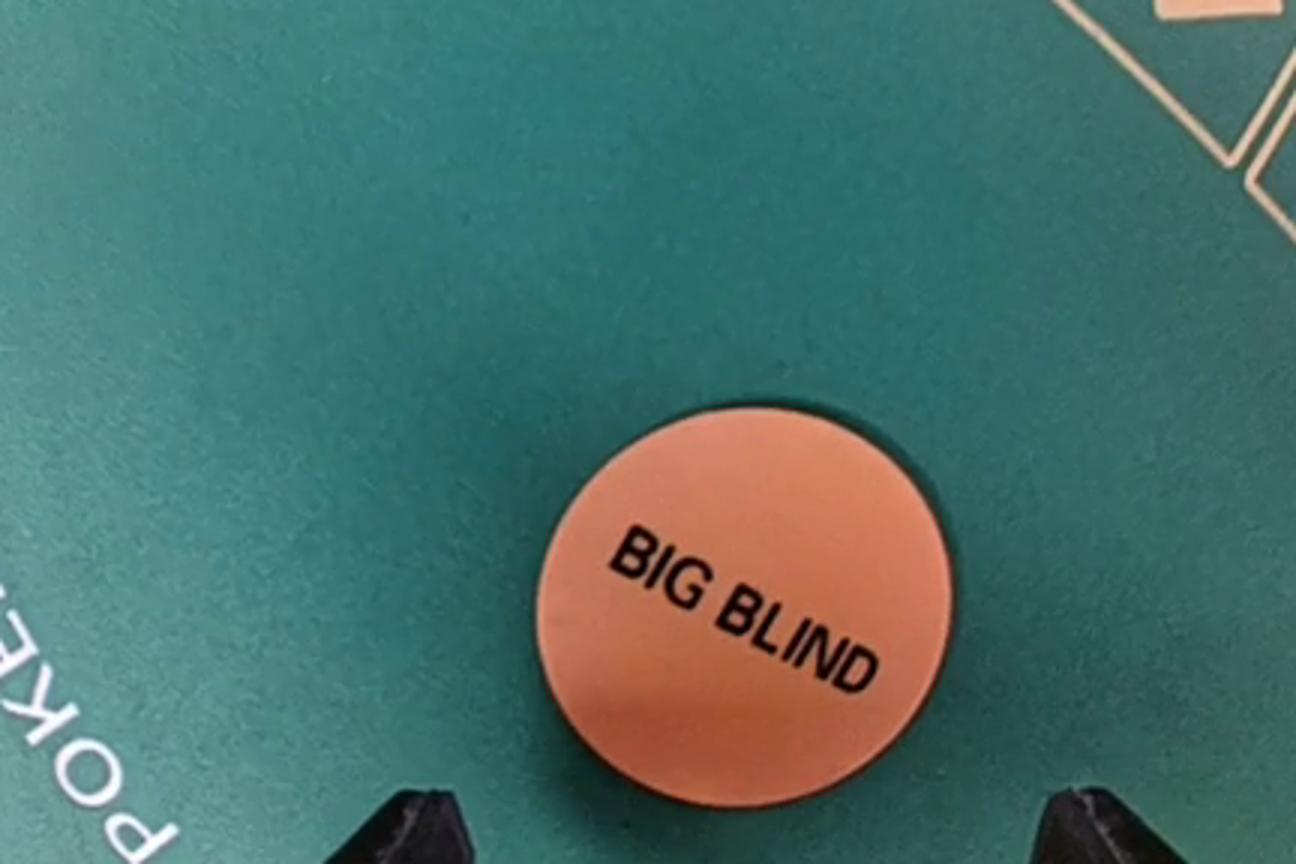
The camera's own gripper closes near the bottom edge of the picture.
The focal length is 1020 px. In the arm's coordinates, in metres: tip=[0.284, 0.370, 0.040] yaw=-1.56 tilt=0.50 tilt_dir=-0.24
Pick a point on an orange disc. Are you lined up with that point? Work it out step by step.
Orange disc: at (751, 574)
Going straight down, the gripper lands at: (724, 771)
Gap right in the picture ~ 0.004 m
Gap up in the picture ~ 0.026 m
Picture right, in the arm's axes = (cos(yaw), sin(yaw)) = (cos(-1.56), sin(-1.56)) = (0.011, -1.000)
Picture up, in the arm's axes = (-sin(yaw), cos(yaw)) = (1.000, 0.011)
Move = gap right * picture right + gap up * picture up = 0.004 * (0.011, -1.000) + 0.026 * (1.000, 0.011) = (0.026, -0.004) m
New position = tip + move = (0.284, 0.370) + (0.026, -0.004) = (0.310, 0.366) m
Length of the move = sqrt(0.026**2 + (-0.004)**2) = 0.026 m
Lined up (within 0.02 m)? 0.026 >= 0.02, so no
